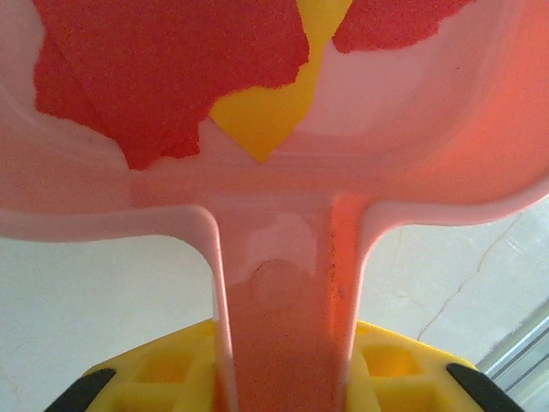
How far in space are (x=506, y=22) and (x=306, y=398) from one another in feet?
0.32

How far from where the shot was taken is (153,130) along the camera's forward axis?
0.264 ft

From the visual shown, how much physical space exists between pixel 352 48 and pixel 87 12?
2.39 inches

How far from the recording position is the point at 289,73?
0.08 m

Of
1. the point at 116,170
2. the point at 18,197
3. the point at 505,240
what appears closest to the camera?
the point at 18,197

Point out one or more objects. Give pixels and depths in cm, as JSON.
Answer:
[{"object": "dustpan", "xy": [283, 284], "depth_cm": 6.3}]

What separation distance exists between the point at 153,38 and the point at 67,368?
0.393ft

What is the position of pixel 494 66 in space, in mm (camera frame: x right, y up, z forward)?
(54, 34, 82)

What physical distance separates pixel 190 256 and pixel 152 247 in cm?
1.3

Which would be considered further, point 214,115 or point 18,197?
point 214,115

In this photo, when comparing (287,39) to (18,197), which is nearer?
(18,197)

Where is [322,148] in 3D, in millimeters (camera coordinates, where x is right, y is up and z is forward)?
(12, 14, 86)

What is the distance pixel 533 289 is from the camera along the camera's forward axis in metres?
0.18

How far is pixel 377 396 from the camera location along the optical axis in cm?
5.7

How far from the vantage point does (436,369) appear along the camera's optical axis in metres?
0.06

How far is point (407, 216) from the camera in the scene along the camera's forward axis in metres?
0.06

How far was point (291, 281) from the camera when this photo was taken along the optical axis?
0.208ft

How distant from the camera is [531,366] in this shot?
9.18 inches
